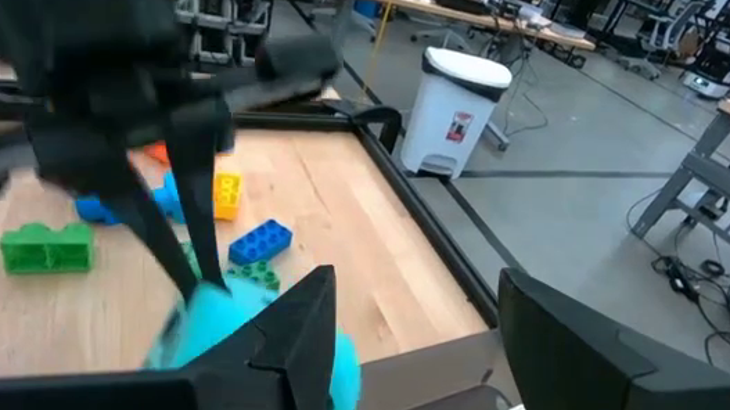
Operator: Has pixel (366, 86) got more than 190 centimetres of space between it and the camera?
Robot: Yes
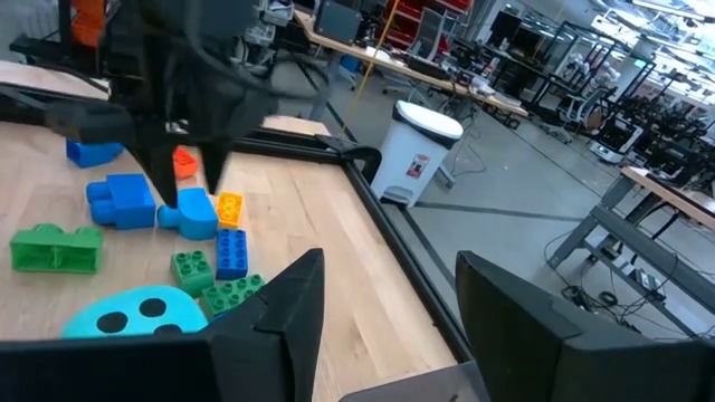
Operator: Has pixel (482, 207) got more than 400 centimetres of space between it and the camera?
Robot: No
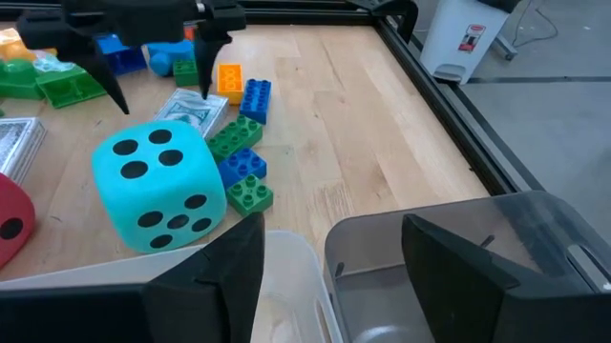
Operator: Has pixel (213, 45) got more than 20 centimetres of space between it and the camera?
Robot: Yes
